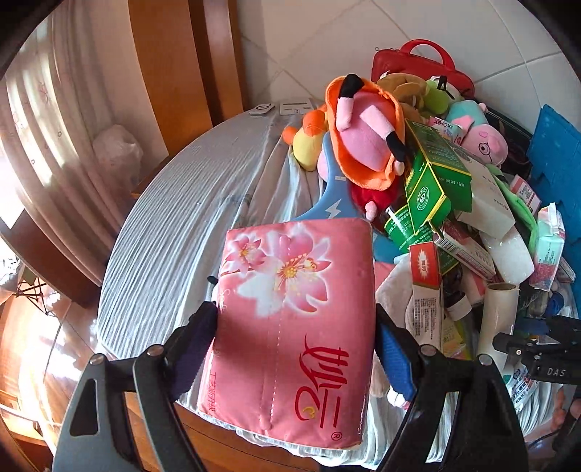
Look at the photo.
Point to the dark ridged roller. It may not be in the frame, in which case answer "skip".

skip

